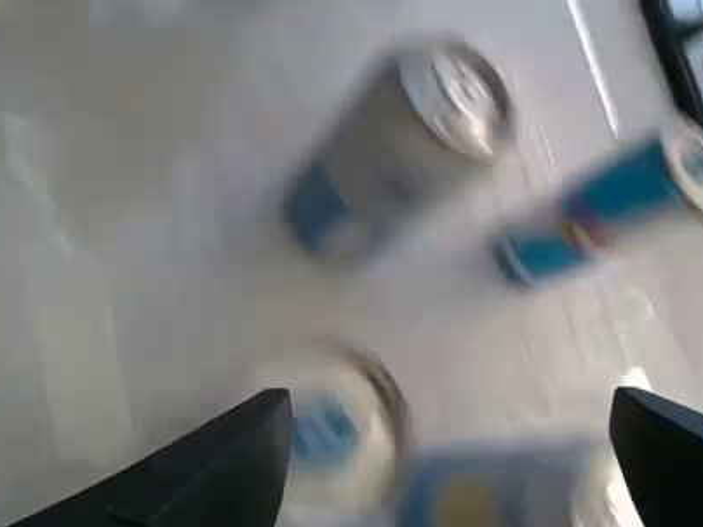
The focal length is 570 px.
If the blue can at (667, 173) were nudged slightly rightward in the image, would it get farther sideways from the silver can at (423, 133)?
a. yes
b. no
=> a. yes
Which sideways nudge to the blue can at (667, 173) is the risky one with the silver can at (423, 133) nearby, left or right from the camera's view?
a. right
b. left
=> b. left
